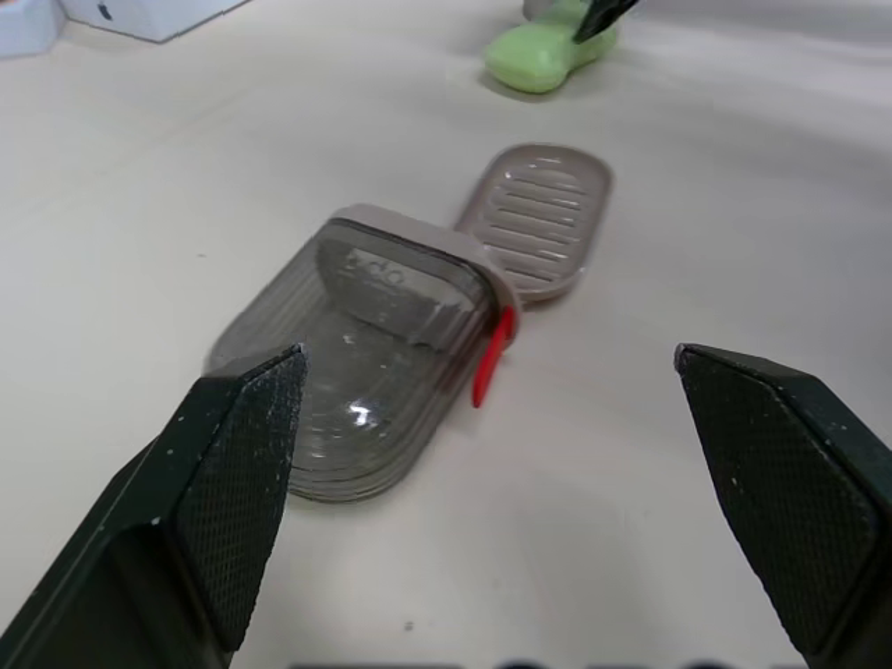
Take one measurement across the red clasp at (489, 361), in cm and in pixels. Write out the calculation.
Real size ~ 3.3 cm
Edges: (471, 404), (513, 309)
Size in the image = sqrt((513 - 471)**2 + (404 - 309)**2) = 104 px
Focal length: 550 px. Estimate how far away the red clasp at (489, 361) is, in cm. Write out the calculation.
Distance from the camera = focal length * real size / size in the image = 550 * 3.3 / 104 = 17.5 cm
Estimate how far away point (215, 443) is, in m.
0.065
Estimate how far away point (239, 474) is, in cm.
7.0
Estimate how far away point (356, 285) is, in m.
0.185
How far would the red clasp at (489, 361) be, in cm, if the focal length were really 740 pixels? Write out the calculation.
Distance from the camera = focal length * real size / size in the image = 740 * 3.3 / 104 = 23.5 cm
